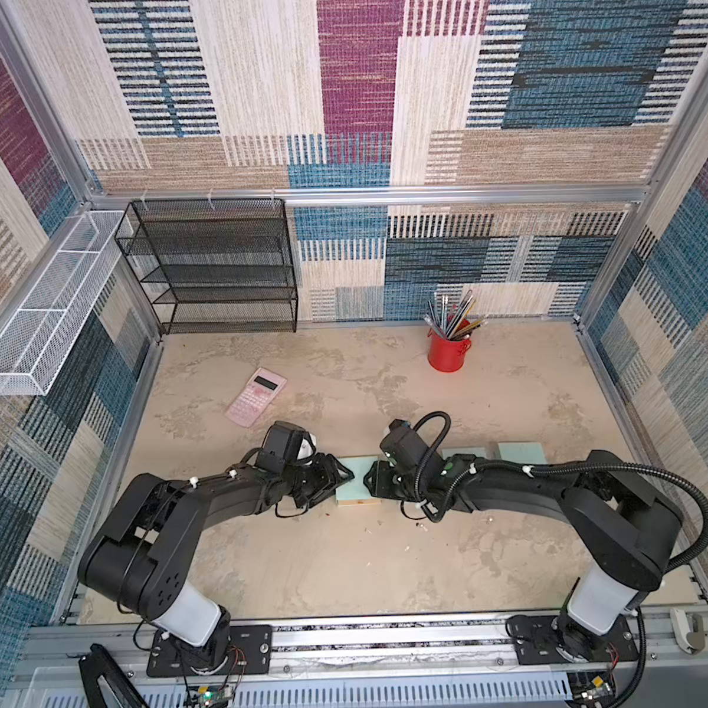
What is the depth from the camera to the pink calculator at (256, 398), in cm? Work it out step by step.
Opposite edges: (236, 423), (275, 372)
True span ≈ 15.6 cm
Span in pixels = sqrt((275 - 236)^2 + (423 - 372)^2) = 64 px
Focal length ≈ 450 px
Depth = focal length * true span / span in pixels = 450 * 15.6 / 64 = 109.7 cm
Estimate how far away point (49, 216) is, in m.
0.849
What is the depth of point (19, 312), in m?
0.720
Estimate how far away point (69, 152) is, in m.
0.862
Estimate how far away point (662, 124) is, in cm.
87.0
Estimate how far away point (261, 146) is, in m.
0.887
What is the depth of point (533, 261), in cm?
112.7
